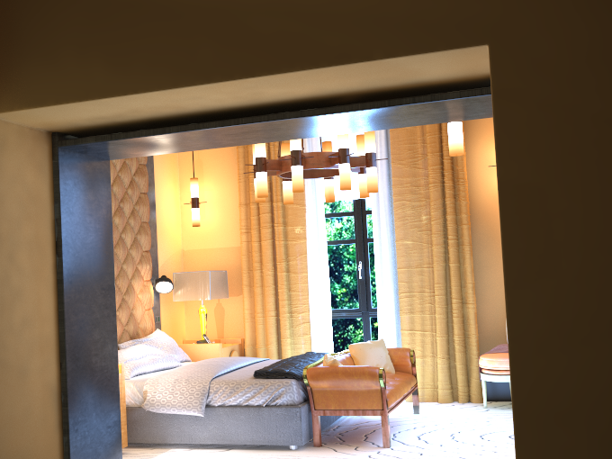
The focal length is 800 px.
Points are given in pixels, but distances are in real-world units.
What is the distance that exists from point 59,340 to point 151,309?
3.51 metres

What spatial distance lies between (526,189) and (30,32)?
2531mm

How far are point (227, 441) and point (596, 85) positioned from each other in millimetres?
3994

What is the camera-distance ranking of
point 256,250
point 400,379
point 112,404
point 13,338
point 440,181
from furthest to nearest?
point 256,250, point 440,181, point 400,379, point 112,404, point 13,338

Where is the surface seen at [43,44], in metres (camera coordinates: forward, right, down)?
(3.96, -1.31, -0.93)

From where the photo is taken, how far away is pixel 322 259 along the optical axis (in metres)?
8.38

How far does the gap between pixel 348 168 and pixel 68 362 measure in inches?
104

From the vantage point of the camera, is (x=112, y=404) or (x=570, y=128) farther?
(x=112, y=404)

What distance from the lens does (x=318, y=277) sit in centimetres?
837

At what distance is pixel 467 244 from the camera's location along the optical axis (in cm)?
786

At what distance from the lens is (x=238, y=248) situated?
875cm

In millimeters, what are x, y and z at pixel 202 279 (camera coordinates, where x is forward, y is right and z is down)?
(8110, -1063, 511)

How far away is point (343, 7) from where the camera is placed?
3527 millimetres

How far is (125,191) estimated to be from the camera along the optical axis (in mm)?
7666

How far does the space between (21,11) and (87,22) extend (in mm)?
400

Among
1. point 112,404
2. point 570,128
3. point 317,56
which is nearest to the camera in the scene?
point 570,128

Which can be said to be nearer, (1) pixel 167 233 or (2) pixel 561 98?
(2) pixel 561 98

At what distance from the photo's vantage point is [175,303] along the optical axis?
8.67 m

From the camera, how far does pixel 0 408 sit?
13.0 ft

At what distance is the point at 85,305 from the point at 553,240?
2758 mm

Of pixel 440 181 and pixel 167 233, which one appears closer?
pixel 440 181

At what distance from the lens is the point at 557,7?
327 centimetres

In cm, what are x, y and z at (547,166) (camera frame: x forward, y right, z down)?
(325, 97, -25)
